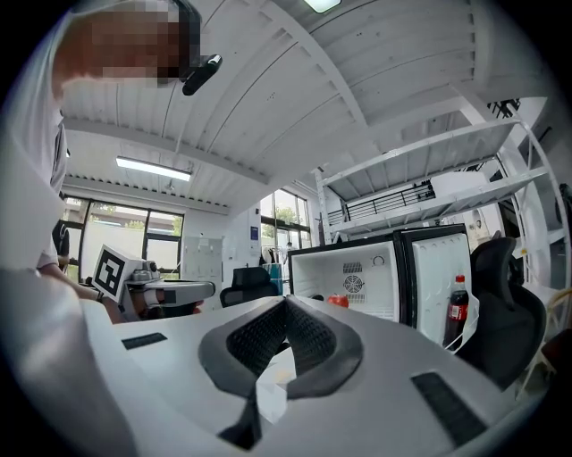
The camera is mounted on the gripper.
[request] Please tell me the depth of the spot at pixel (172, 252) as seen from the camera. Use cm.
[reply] 273.3
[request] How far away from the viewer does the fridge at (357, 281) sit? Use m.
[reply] 0.536
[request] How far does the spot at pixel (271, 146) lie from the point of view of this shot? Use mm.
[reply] 1842
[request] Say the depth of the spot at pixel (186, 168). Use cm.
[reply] 197.0
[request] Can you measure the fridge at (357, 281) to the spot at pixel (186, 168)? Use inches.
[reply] 112.8
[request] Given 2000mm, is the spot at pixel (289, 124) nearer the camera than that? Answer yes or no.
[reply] Yes.
